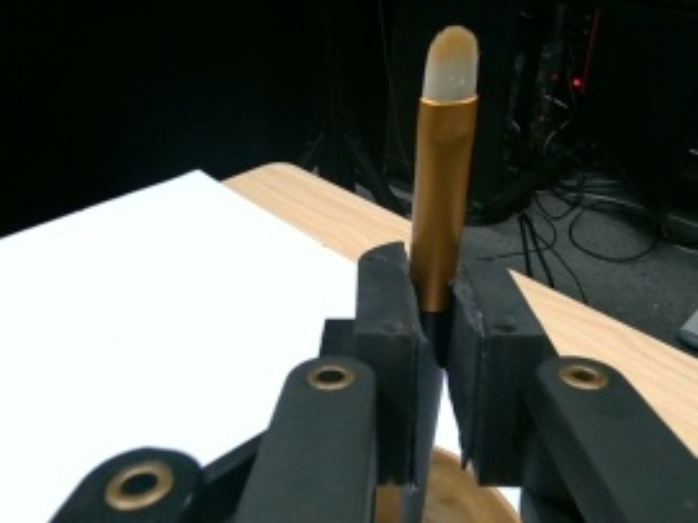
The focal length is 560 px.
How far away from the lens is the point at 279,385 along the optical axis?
33.9cm

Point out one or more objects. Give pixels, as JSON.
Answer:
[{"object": "upright brush", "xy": [444, 153]}]

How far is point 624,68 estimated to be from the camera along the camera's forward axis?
1755mm

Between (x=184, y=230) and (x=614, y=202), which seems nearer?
(x=184, y=230)

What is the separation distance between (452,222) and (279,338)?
29.7 centimetres

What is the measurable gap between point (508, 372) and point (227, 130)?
4.537ft

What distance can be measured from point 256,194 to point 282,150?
3.278 feet

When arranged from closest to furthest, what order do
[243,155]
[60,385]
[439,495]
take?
[439,495]
[60,385]
[243,155]

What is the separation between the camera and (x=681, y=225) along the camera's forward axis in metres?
1.652

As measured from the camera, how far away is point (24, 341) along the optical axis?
380 mm

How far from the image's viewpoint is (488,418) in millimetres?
75

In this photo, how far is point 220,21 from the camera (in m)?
1.255

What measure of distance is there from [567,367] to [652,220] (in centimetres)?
188.8

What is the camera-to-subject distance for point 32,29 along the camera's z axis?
98.3 cm

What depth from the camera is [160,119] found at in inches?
48.77

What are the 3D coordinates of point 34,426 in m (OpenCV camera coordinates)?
(-0.175, 0.092, 0.322)

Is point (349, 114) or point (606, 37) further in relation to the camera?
point (606, 37)

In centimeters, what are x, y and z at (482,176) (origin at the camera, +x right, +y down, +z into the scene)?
(40.3, -25.5, 165.9)
